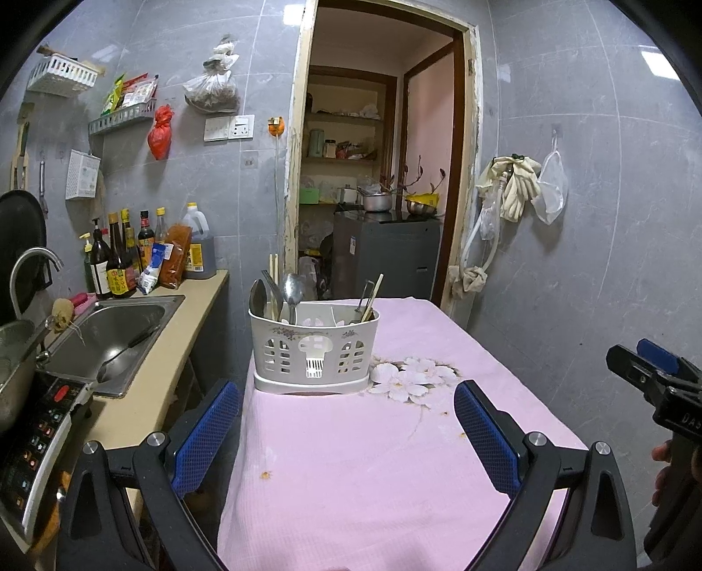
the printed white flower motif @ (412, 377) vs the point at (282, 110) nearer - the printed white flower motif @ (412, 377)
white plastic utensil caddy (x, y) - (314, 346)
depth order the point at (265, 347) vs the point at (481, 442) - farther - the point at (265, 347)
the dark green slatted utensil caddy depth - not visible
